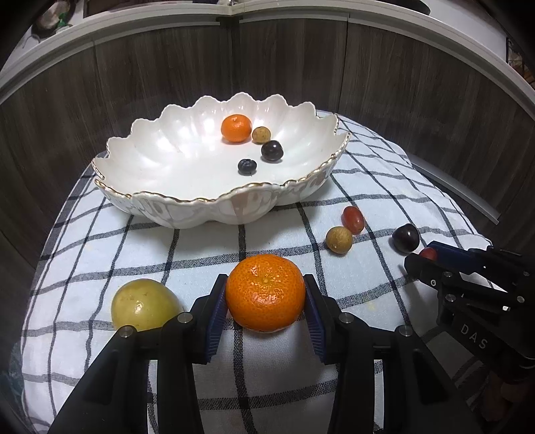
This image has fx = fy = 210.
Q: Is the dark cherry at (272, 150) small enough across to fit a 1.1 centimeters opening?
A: No
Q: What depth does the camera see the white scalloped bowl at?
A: 23.9 centimeters
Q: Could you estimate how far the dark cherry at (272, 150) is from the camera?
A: 23.7 centimeters
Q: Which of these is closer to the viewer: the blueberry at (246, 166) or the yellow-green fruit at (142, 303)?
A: The yellow-green fruit
